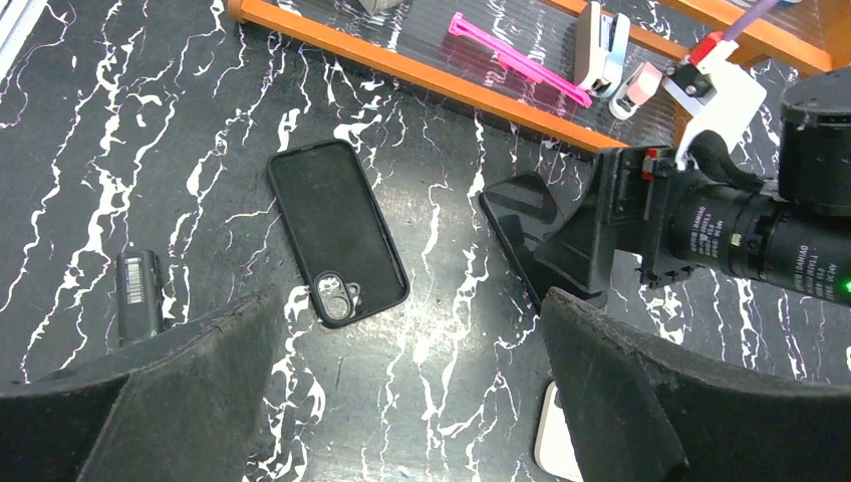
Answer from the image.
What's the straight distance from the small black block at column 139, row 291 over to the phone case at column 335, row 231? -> My estimate is 145 millimeters.
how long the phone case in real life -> Looks like 153 millimeters.
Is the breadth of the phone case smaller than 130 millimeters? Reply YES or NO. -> YES.
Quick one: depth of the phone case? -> I'd estimate 355 millimeters.
